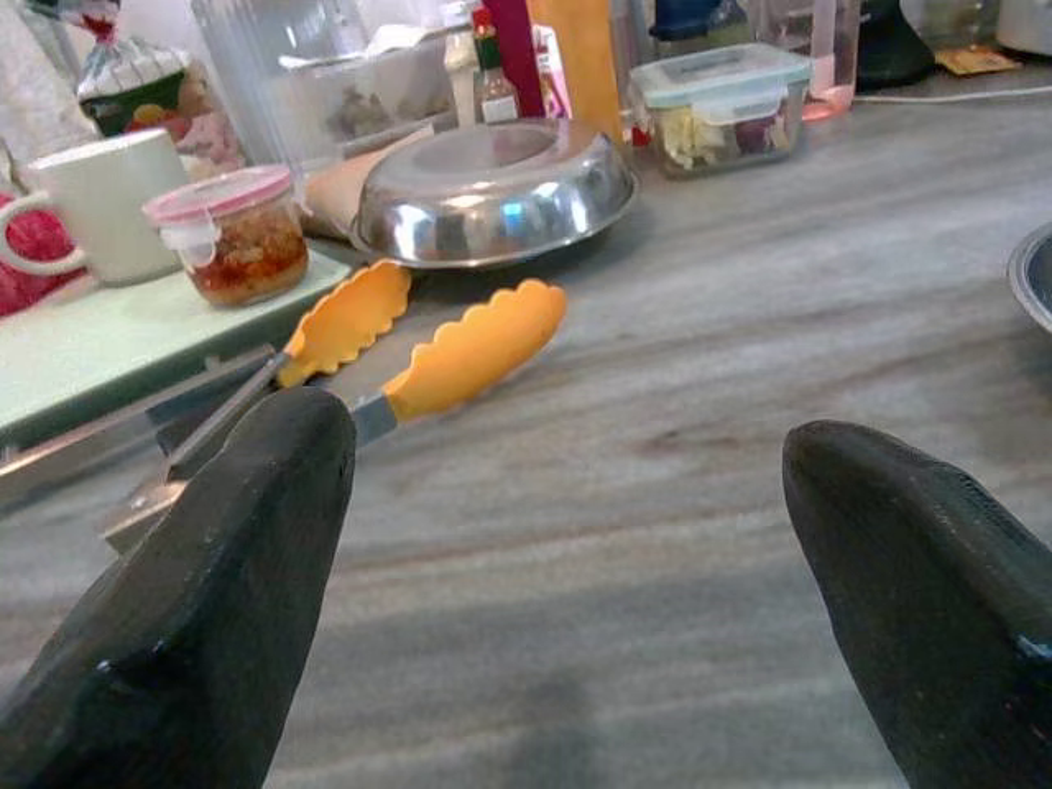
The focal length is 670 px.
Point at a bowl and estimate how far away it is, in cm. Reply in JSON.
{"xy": [505, 193], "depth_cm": 33.2}
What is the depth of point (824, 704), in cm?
13.9
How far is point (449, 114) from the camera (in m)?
0.61
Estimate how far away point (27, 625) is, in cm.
20.8
